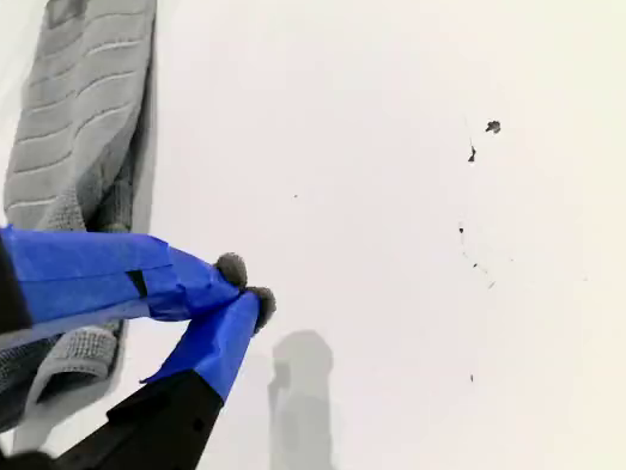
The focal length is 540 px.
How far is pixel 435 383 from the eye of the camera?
0.126 m

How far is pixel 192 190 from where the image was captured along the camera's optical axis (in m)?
0.202

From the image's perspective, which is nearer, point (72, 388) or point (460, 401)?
point (460, 401)

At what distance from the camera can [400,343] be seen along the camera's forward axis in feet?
0.439

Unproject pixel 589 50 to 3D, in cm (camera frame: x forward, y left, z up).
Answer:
(13.2, -6.5, 4.4)

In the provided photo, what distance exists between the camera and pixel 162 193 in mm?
214

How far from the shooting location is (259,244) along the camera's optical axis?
0.558 feet

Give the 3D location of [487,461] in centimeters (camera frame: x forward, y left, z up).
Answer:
(11.3, -3.6, -4.7)

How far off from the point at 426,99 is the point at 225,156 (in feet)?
0.252

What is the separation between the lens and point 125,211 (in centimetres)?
23.3

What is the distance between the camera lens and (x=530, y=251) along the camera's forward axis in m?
0.124

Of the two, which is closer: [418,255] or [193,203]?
[418,255]

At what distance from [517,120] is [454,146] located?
0.016 m

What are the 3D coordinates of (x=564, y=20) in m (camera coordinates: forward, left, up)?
(0.138, -0.062, 0.053)

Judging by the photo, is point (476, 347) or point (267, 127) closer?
point (476, 347)

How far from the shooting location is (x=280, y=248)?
0.164 metres

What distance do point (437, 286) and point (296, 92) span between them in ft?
0.284

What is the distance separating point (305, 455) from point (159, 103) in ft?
0.549

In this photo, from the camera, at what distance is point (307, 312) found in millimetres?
152

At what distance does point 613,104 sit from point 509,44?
0.033 meters

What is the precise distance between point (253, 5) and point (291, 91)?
0.058 meters
